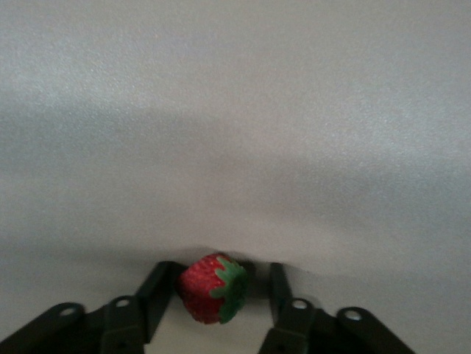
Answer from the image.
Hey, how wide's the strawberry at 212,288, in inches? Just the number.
1.3
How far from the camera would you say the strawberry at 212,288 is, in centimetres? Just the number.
12.4
